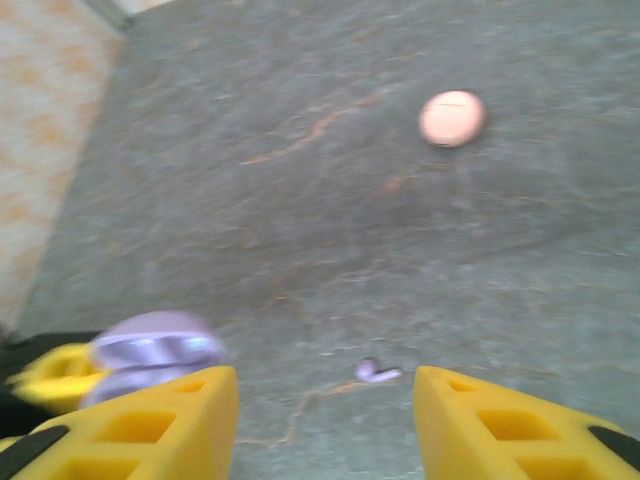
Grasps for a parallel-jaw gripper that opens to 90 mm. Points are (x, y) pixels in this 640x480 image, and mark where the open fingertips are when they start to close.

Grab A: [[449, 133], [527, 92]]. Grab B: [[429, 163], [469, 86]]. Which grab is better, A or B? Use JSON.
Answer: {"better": "B", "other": "finger_hits_object"}

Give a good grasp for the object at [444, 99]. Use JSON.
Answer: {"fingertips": [[414, 140], [495, 109]]}

